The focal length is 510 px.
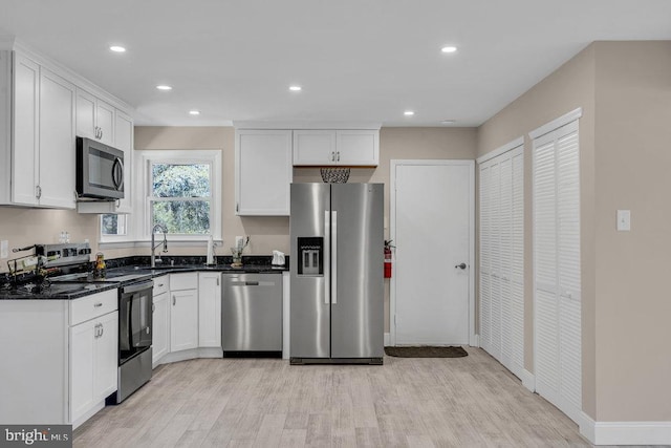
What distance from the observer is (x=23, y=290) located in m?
3.21

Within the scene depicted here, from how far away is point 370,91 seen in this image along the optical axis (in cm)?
431

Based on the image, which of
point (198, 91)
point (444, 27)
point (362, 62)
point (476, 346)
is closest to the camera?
point (444, 27)

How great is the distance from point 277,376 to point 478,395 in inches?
68.2

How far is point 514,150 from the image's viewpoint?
4559mm

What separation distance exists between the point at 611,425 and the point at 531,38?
7.82 feet

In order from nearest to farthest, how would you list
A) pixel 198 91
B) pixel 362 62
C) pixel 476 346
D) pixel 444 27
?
pixel 444 27 < pixel 362 62 < pixel 198 91 < pixel 476 346

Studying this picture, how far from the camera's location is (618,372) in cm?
308

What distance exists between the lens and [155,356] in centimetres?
461

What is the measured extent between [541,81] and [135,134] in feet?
13.9

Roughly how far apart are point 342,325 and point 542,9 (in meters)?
3.30

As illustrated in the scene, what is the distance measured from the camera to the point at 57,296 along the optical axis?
119 inches

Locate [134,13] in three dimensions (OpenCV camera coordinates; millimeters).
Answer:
(-1096, -1150, 2791)

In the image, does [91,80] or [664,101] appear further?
[91,80]

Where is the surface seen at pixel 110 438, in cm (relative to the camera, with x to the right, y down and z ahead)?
(-139, 132, 316)

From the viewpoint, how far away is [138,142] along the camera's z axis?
5.73 meters

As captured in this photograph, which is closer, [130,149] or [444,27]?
[444,27]

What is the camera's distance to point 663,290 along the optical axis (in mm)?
3086

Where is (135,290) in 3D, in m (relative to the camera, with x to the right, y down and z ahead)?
(-1.57, 0.52, 4.01)

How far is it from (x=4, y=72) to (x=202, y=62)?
1210 mm

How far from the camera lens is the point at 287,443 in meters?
3.09

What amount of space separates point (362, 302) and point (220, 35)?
288 centimetres

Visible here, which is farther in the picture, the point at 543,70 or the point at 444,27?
the point at 543,70
